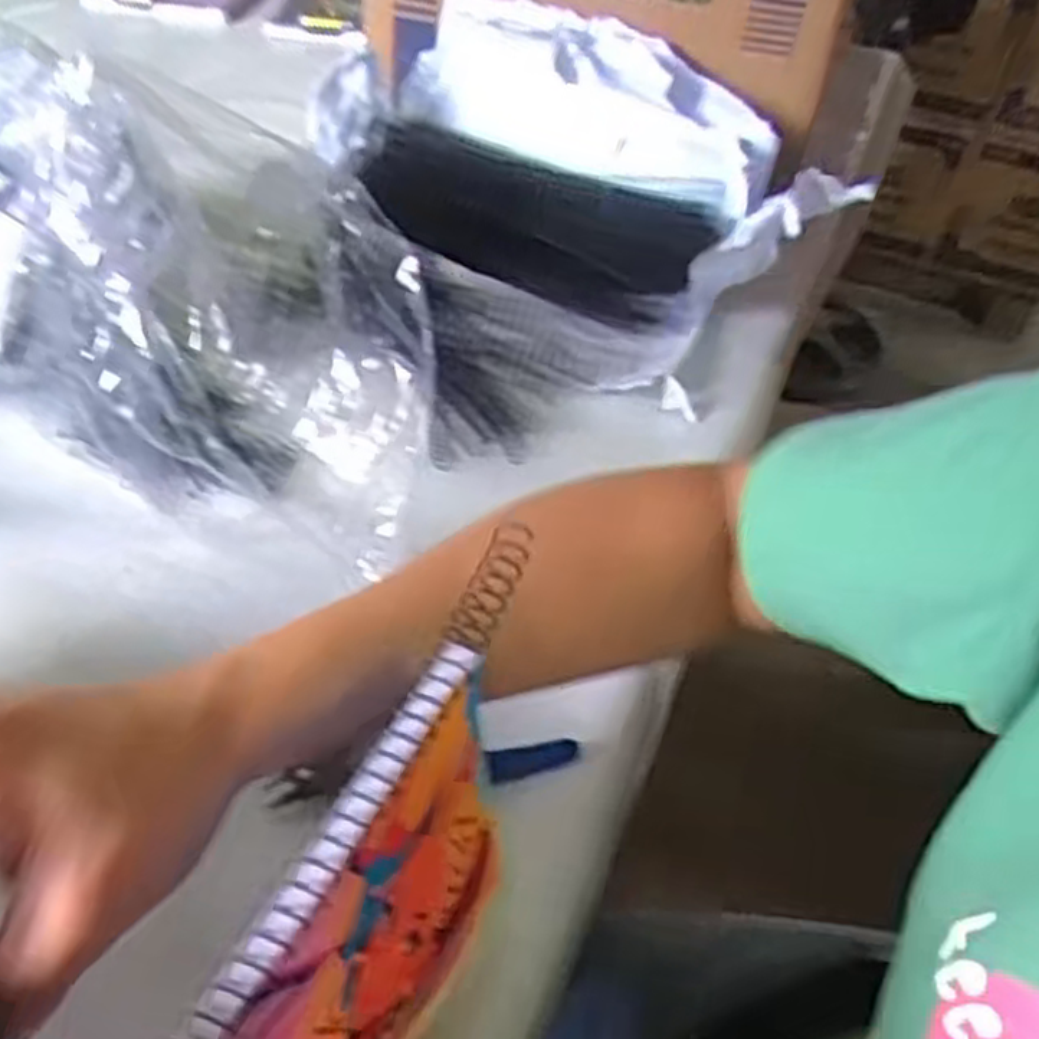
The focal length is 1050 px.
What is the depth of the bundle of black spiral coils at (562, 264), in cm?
70.9
